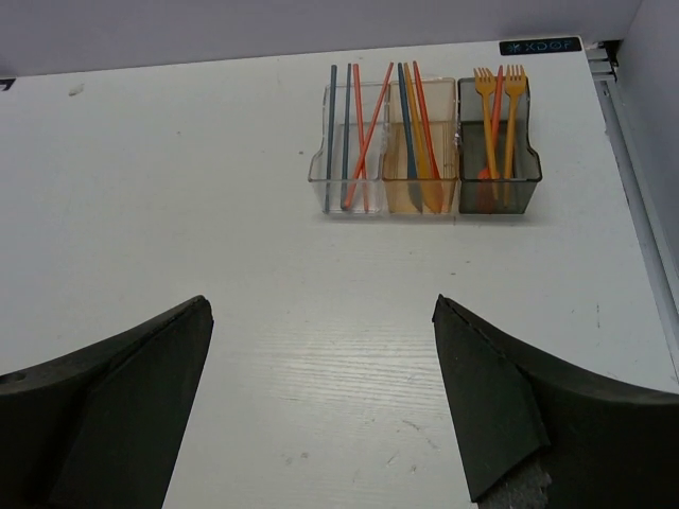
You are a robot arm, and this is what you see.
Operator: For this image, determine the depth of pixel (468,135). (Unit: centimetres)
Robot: about 53.5 cm
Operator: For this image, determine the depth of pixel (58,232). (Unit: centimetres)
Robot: about 57.0 cm
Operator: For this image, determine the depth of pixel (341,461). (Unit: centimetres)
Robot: about 37.5 cm
